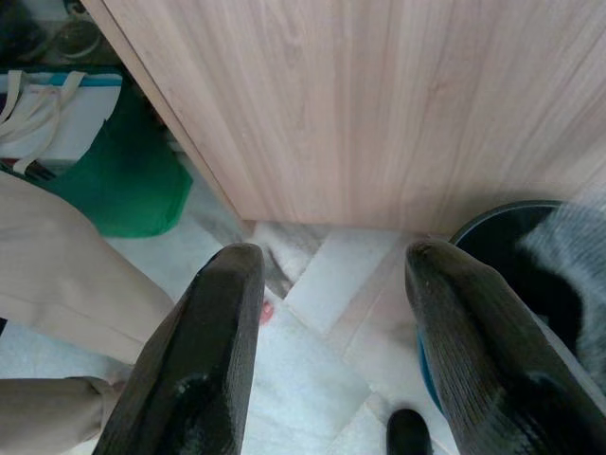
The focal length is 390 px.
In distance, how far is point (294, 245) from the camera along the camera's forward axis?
80.6 cm

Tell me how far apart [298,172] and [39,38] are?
0.78 meters

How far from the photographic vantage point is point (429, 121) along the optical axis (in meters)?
0.42

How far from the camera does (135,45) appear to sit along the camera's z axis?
1.228ft

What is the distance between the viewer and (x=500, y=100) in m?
0.38

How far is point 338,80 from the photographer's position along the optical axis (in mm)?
383

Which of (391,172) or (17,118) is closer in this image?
(391,172)

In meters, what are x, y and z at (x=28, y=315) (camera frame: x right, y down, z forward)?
(-0.245, 0.079, 0.343)

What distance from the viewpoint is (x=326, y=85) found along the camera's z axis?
0.39 m

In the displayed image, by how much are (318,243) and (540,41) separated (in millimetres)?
545

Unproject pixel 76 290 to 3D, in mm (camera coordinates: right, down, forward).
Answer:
(-215, 60, 362)

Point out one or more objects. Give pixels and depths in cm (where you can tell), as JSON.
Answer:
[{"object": "green bag", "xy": [124, 181]}, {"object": "bin", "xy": [492, 223], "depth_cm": 49.8}]

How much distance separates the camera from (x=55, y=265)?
32.9 centimetres

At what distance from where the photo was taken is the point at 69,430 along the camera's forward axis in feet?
1.71

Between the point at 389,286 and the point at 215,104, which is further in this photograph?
the point at 389,286

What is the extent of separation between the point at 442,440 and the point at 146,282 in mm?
534

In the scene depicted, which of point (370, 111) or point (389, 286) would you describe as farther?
point (389, 286)

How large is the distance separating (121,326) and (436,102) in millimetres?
423
